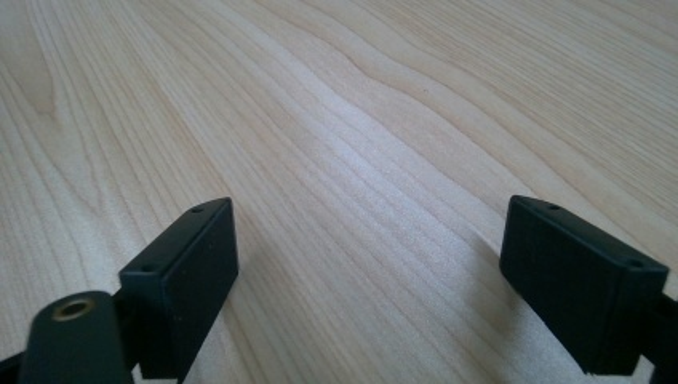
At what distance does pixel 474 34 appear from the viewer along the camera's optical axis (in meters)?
0.153

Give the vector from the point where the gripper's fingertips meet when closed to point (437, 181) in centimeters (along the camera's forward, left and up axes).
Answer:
(0.5, -2.5, 1.2)

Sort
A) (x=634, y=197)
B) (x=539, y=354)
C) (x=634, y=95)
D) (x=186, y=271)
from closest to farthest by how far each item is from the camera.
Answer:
(x=186, y=271), (x=539, y=354), (x=634, y=197), (x=634, y=95)

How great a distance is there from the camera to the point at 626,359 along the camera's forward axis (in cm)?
6.2

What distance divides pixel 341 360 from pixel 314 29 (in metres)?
0.133

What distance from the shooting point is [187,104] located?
13.3 cm

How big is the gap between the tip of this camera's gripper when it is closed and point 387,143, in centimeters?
3.0

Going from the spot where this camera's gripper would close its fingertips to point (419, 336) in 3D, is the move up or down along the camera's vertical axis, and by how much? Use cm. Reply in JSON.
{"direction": "down", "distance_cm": 3.1}

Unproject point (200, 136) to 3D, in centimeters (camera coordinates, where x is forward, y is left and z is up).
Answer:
(12.6, 5.0, 2.0)

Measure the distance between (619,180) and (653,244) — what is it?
23mm

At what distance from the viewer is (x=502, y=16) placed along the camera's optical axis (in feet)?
0.523

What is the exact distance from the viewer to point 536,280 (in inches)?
3.07

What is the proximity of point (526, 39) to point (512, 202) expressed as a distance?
0.343 ft

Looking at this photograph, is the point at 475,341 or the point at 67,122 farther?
the point at 67,122

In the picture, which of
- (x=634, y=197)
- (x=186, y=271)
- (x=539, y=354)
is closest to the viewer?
(x=186, y=271)

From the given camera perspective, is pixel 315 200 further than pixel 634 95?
No

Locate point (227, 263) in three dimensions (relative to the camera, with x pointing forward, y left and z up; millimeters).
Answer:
(83, 26, -17)

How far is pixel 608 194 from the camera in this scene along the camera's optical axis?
4.54 inches

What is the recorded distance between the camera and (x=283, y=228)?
0.109 metres

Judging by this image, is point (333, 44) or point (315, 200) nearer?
point (315, 200)

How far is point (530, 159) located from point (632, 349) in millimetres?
74

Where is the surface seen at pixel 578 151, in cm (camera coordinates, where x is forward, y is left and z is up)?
(12.4, -8.6, 1.5)

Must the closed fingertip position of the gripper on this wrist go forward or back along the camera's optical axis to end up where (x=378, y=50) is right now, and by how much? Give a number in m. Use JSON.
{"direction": "forward", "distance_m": 0.036}

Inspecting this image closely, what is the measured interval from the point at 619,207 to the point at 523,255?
0.192 ft

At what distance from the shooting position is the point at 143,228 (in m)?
0.109

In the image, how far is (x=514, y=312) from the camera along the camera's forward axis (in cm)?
9.7
